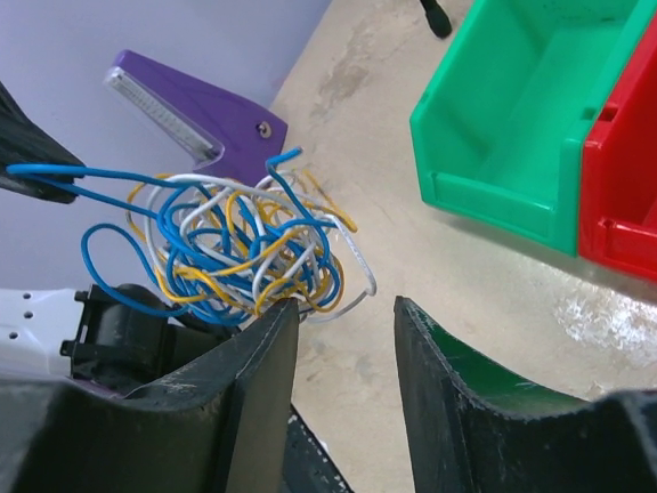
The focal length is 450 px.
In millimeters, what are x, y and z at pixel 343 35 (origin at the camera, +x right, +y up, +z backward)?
(20, 268, -572)

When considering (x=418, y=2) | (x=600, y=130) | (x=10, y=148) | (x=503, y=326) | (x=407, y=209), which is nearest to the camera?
(x=10, y=148)

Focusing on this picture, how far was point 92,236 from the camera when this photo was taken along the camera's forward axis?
2.165 ft

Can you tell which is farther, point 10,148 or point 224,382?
point 10,148

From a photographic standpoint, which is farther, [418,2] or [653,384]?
[418,2]

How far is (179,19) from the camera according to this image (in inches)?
24.04

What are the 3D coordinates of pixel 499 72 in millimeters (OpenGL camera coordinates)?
(121, 124, -314)

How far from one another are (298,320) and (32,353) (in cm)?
31.5

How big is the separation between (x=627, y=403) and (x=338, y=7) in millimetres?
677

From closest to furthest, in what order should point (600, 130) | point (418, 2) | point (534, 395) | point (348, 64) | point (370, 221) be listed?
point (534, 395) → point (600, 130) → point (370, 221) → point (418, 2) → point (348, 64)

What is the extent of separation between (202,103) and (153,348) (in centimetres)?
27.9

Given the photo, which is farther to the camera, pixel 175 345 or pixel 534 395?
pixel 175 345

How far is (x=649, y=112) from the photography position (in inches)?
8.07

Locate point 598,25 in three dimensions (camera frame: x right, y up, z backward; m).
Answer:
(0.190, 0.155, -0.306)

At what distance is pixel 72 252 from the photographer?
654 millimetres

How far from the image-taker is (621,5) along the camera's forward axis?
28.4cm

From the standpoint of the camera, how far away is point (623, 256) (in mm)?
212

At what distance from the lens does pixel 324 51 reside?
23.43 inches

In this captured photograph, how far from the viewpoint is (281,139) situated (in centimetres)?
57.6

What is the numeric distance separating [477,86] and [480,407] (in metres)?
0.29

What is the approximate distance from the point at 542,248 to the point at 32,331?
38.4cm

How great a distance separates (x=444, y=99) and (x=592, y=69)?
107 mm

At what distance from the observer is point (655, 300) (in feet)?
0.74
